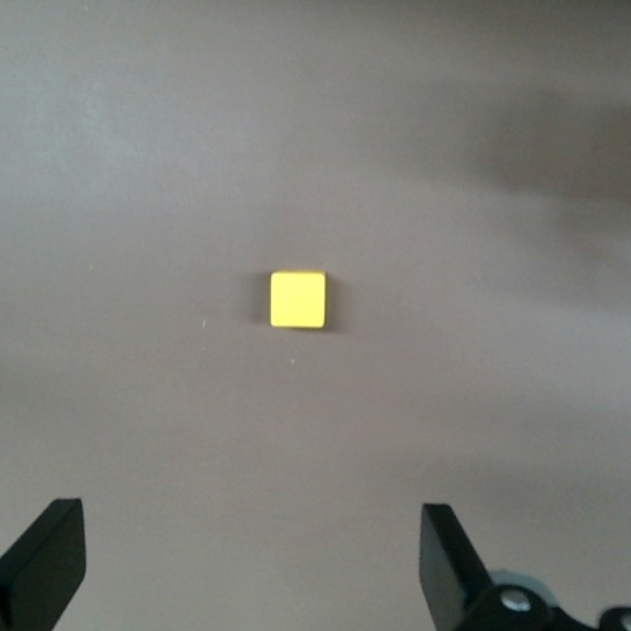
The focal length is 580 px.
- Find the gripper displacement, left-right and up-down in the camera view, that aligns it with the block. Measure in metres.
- Shift it 0.017 meters to the right and 0.023 meters up.
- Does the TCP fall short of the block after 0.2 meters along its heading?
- yes
